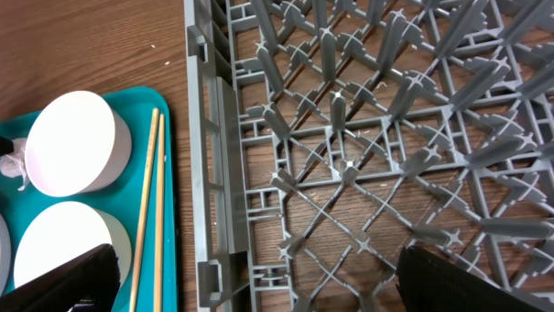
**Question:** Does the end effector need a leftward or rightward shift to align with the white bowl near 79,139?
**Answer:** Horizontally, the white bowl near 79,139 is offset from the gripper to the left.

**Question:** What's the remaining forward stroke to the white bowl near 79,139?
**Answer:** Ignoring sideways offset, the white bowl near 79,139 is ahead of the fingertips along the gripper's axis by 254 mm.

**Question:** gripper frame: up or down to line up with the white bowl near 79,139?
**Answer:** In the gripper's frame, pointing straight at the white bowl near 79,139 requires the gripper to move down.

